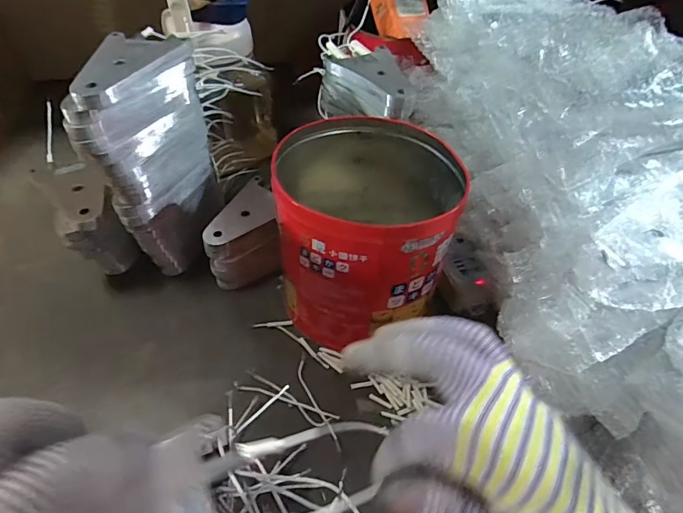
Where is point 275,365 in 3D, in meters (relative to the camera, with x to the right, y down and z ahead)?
(-0.059, 0.097, 0.389)

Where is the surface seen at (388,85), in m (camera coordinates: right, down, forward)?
(0.043, -0.155, 0.395)

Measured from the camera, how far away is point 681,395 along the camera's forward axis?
25.2cm

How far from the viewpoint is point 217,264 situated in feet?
1.38

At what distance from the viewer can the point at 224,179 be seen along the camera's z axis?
21.29 inches

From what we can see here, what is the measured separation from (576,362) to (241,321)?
28.8cm

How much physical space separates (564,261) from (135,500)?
265 mm

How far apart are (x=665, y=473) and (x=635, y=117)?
9.48 inches

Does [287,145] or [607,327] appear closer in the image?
[607,327]

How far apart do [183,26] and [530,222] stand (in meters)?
0.38

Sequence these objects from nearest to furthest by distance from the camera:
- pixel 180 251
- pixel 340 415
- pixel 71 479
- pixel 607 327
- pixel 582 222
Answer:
pixel 71 479 → pixel 607 327 → pixel 582 222 → pixel 340 415 → pixel 180 251

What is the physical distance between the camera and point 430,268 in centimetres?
33.8

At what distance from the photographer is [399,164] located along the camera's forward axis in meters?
0.41

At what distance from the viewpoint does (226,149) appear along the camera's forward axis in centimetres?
52.0

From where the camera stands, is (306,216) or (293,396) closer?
(306,216)

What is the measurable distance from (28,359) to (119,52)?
274mm

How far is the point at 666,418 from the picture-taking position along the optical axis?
0.840 ft

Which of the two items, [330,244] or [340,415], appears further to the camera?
[340,415]

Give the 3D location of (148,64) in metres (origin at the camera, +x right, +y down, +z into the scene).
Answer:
(-0.145, -0.144, 0.327)

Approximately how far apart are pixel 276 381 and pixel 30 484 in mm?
258

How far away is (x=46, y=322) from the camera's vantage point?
415mm

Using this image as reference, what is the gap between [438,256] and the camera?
340mm

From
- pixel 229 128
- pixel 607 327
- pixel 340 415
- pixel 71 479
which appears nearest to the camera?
pixel 71 479
